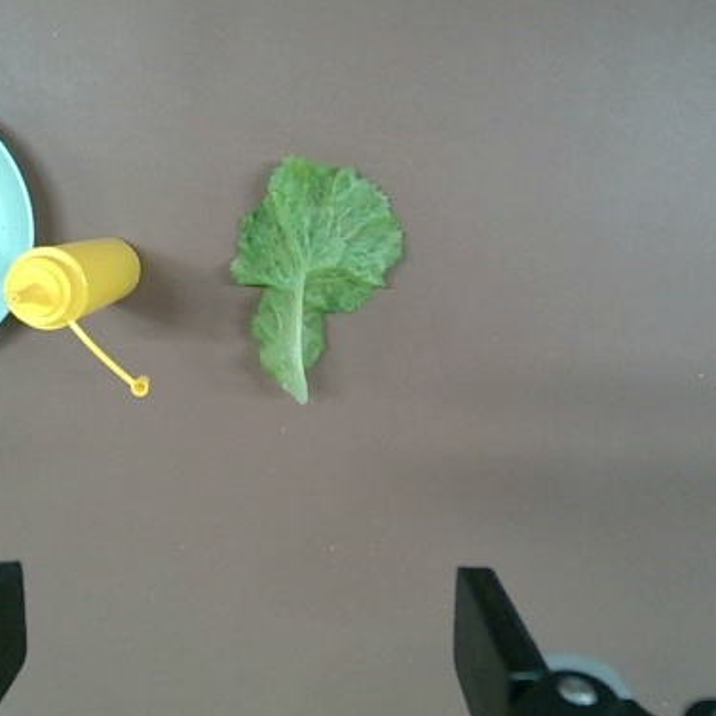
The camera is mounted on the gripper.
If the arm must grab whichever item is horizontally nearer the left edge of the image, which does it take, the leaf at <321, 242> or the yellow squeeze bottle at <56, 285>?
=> the yellow squeeze bottle
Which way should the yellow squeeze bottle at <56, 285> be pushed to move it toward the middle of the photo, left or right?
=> right
